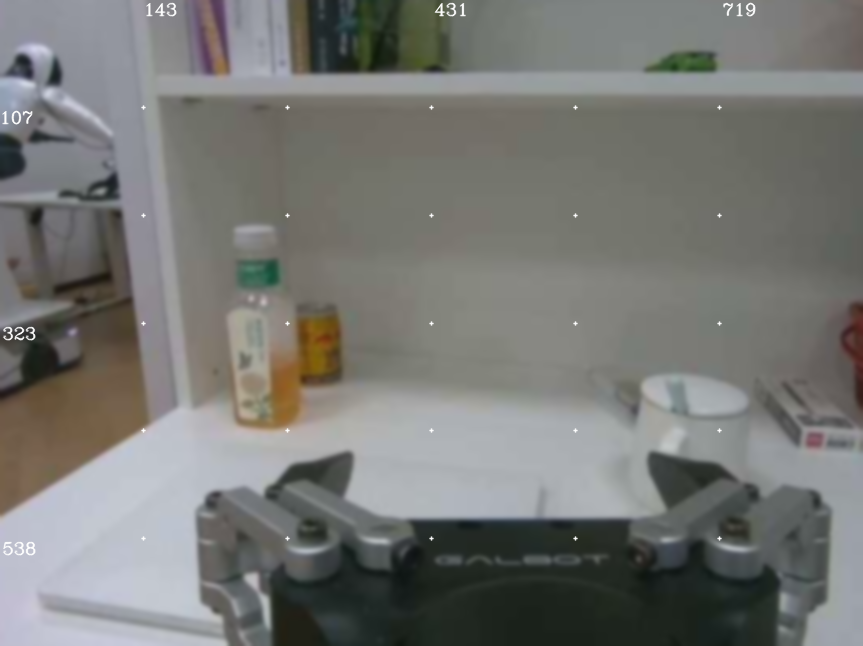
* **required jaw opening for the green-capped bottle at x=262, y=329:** 0.068 m.
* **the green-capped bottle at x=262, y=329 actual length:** 0.206 m.
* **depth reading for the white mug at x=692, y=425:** 0.476 m.
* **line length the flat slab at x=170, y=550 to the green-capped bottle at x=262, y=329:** 0.237 m.
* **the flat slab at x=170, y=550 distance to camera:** 0.434 m.
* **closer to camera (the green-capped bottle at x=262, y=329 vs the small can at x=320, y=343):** The green-capped bottle.
